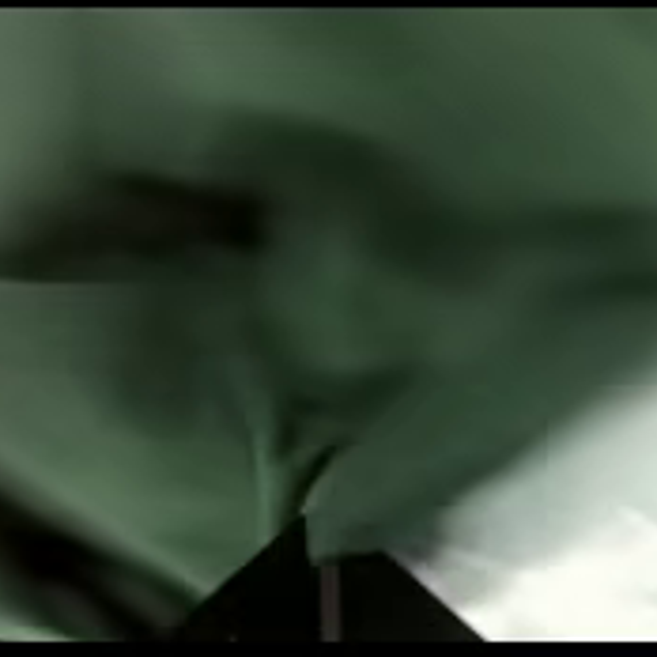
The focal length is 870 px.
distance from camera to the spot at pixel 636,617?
193mm

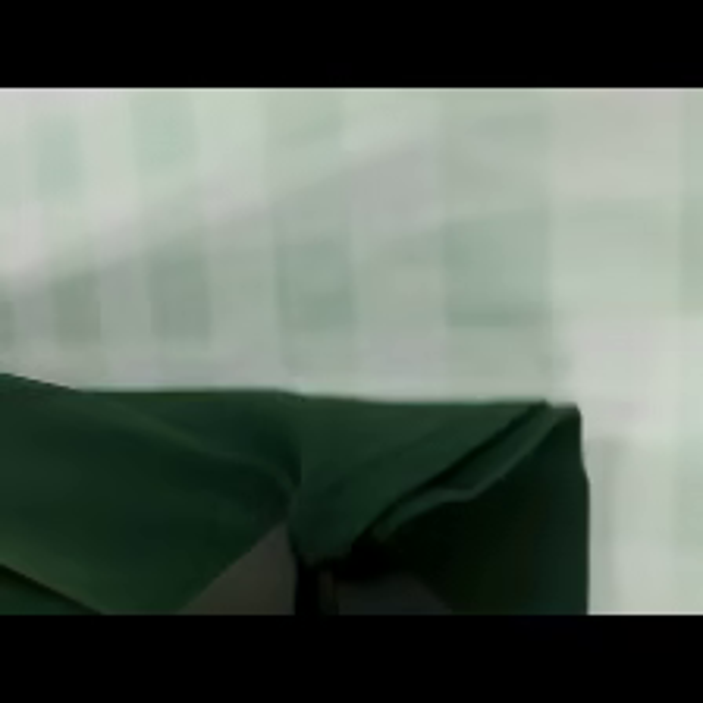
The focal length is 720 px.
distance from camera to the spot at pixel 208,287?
335mm

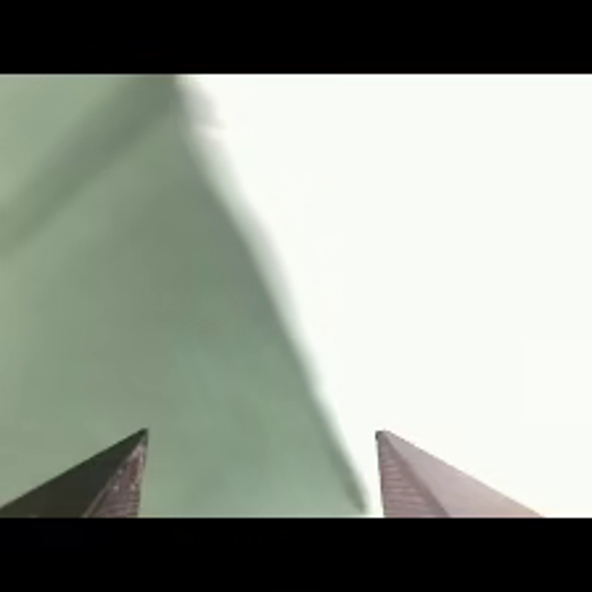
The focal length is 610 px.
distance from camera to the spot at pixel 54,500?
139mm

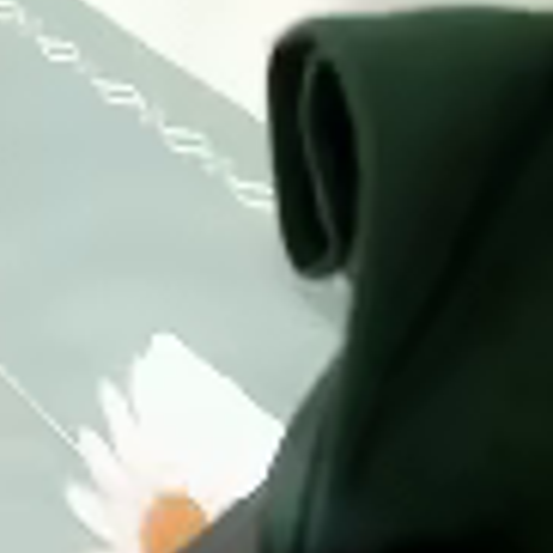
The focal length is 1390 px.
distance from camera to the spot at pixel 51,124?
467mm

